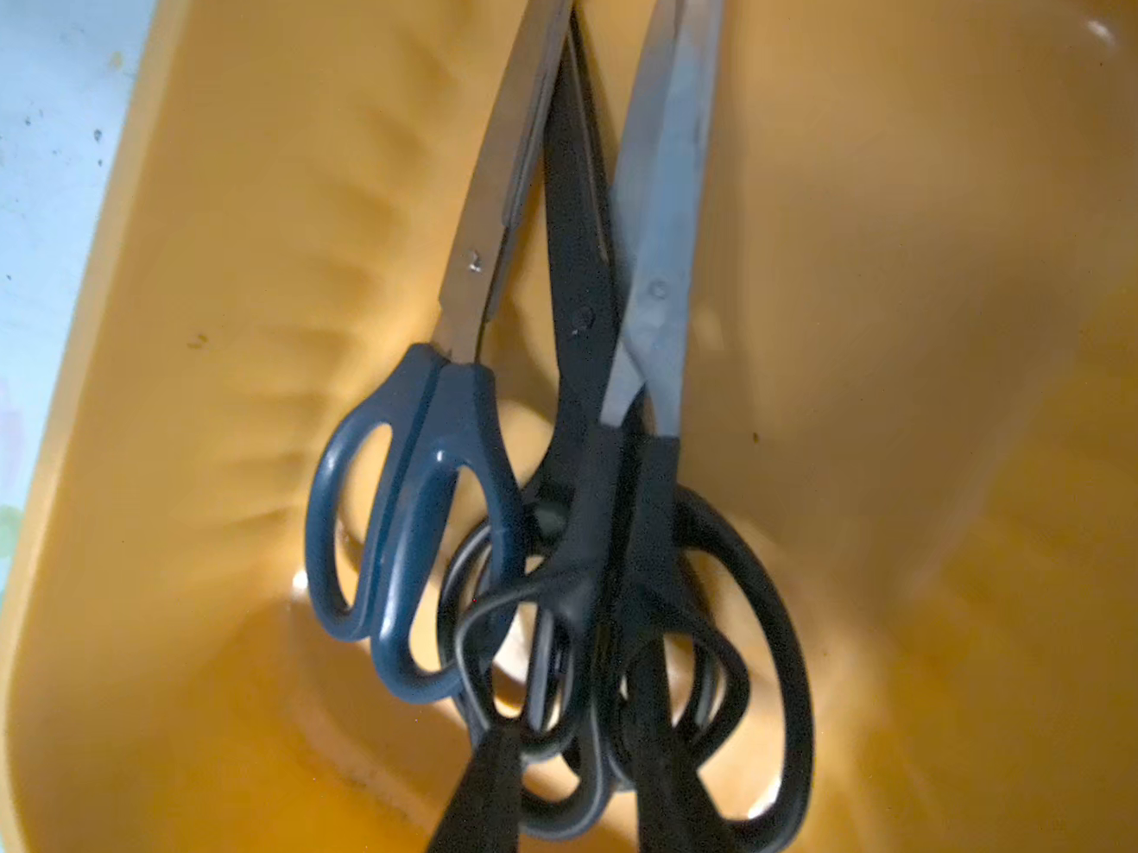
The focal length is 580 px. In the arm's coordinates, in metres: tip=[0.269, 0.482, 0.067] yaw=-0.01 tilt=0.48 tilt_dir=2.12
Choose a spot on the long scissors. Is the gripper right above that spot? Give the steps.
Long scissors: at (436, 400)
Where the gripper would land: (586, 704)
Gap right in the image ~ -0.036 m
Gap up in the image ~ 0.052 m
Image right, in the arm's axes = (cos(yaw), sin(yaw)) = (cos(-0.01), sin(-0.01)) = (1.000, -0.010)
Image up, in the arm's axes = (-sin(yaw), cos(yaw)) = (0.010, 1.000)
Move = gap right * image right + gap up * image up = -0.036 * (1.000, -0.010) + 0.052 * (0.010, 1.000) = (-0.035, 0.052) m
New position = tip + move = (0.269, 0.482) + (-0.035, 0.052) = (0.234, 0.534) m
Length of the move = sqrt((-0.035)**2 + 0.052**2) = 0.063 m
Lined up (within 0.02 m)? 0.063 >= 0.02, so no
